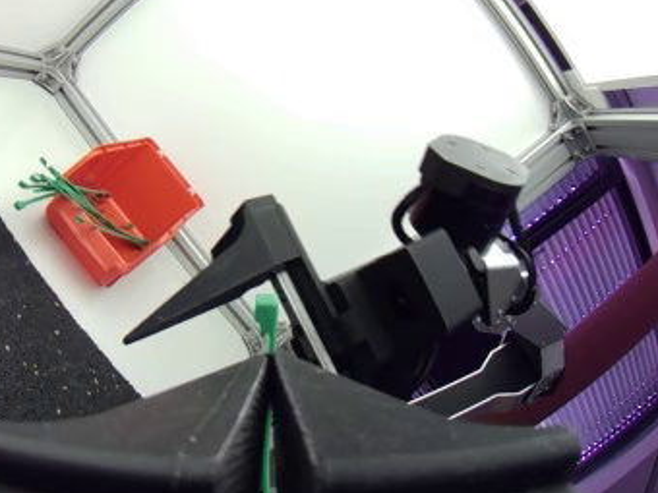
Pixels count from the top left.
Can you tell how far the spot at pixel column 622, row 163 is from the camera (m)? Roughly is fine. Format: JSON

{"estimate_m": 2.4}

Say which is more distant from the camera: the spot at pixel column 455, row 43 or the spot at pixel column 600, row 188. Format: JSON

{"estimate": "spot at pixel column 600, row 188"}

Give me the depth of the spot at pixel column 569, row 68. Measure in m. Roughly is fine. Format: JSON

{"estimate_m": 0.7}

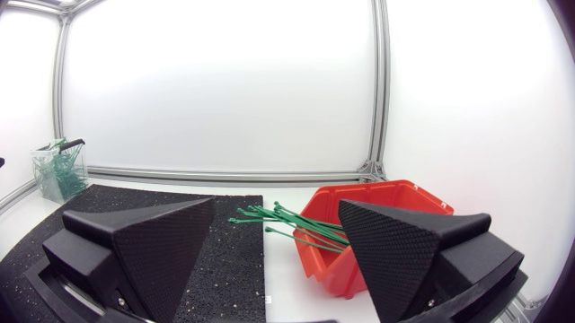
Can you tell how far the spot at pixel column 127, row 199 is from the camera (m)? Roughly is fine. Format: JSON

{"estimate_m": 0.4}

Say which is more distant from the camera: the spot at pixel column 342, row 263 or the spot at pixel column 194, row 128. Format: JSON

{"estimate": "spot at pixel column 194, row 128"}

Give me the depth of the spot at pixel column 401, row 35. Measure in m. Roughly is fine. Format: JSON

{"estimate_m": 0.5}

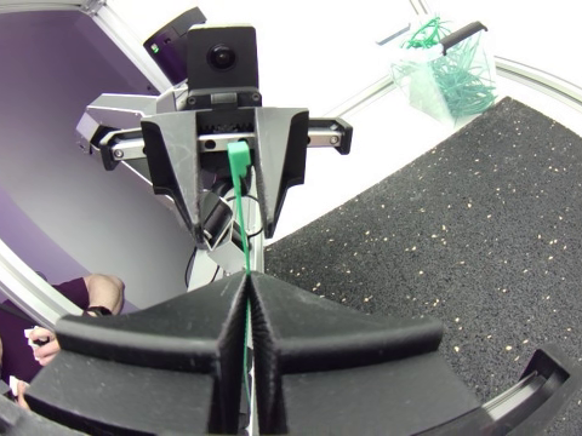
Can you tell how far the spot at pixel column 217, row 242 is from the camera (m)? Roughly is fine. Format: JSON

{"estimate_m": 0.5}

Say which is more distant from the camera: the spot at pixel column 73, row 167 or the spot at pixel column 181, row 162. Format: JSON

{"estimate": "spot at pixel column 73, row 167"}

Give me the depth of the spot at pixel column 93, row 46. Measure in m. Roughly is fine. Format: JSON

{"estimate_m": 1.8}

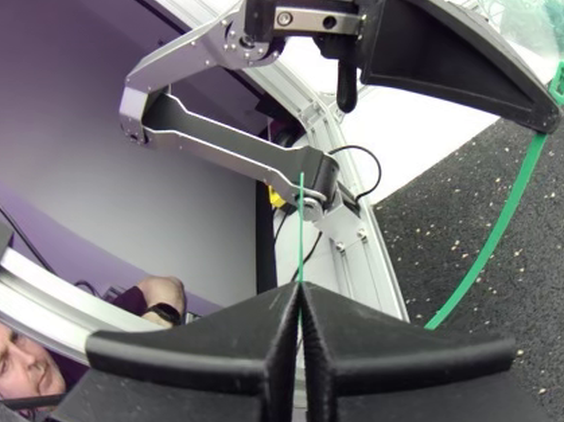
Can you tell how far the spot at pixel column 370, row 238 is from the camera (m)? Roughly is fine. Format: JSON

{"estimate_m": 0.4}

Say which is more distant from the camera: the spot at pixel column 156, row 23 or the spot at pixel column 102, row 180. Format: JSON

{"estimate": "spot at pixel column 156, row 23"}

Give me the depth of the spot at pixel column 76, row 116. Measure in m. Roughly is fine. Format: JSON

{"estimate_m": 1.4}

